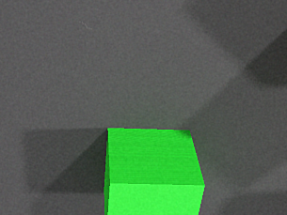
which one is more distant the spot at pixel column 220, row 144 or the spot at pixel column 185, row 38
The spot at pixel column 220, row 144.
From this vantage point, how far off is the cube at column 150, row 189? In cm, please.
Its depth is about 21.4 centimeters.
Ranking the spot at pixel column 153, row 8 and the spot at pixel column 232, row 202 by distance from the camera, which comes out farther?
That's the spot at pixel column 232, row 202.
How far does the camera sit from the spot at pixel column 274, row 189? In cm, please.
It's about 27.9 centimeters away.
I want to know how far the cube at column 150, row 189 is from the spot at pixel column 232, row 202. In cm, please.
~8.7 centimeters
please estimate depth for the spot at pixel column 237, row 163
In cm, please.
Close to 26.6 centimeters.
The spot at pixel column 221, row 126 is how far from the camera? In cm, please.
The camera is 25.1 centimeters from the spot at pixel column 221, row 126.
